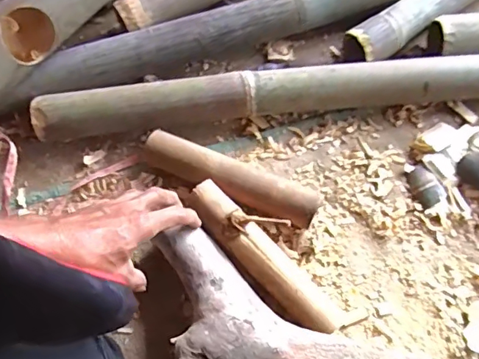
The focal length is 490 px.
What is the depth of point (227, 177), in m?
0.62
